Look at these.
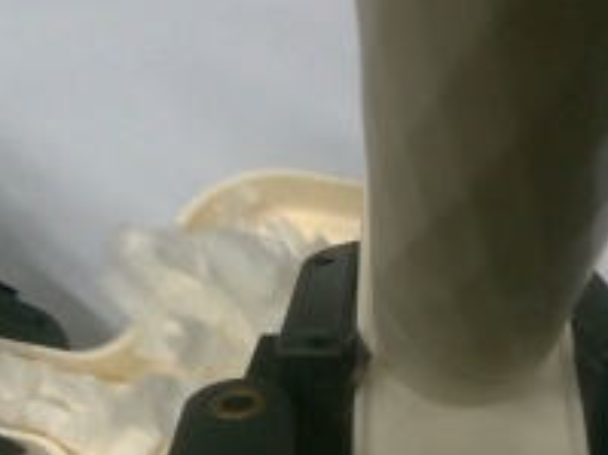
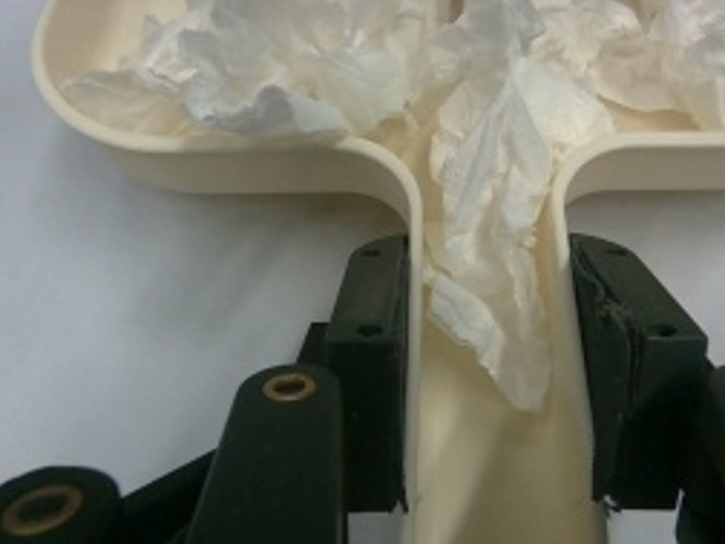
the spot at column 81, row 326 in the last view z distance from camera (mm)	144
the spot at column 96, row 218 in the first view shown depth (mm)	258
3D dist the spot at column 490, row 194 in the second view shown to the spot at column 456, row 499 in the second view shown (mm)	43
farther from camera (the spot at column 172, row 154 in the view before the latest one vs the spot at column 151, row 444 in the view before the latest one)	spot at column 172, row 154 in the view before the latest one
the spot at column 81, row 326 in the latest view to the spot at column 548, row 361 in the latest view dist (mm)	105
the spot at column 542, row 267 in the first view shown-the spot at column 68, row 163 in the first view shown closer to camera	spot at column 542, row 267 in the first view shown
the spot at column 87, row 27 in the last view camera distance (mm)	131
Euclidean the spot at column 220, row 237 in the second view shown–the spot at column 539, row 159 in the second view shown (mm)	83
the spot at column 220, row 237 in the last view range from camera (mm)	150
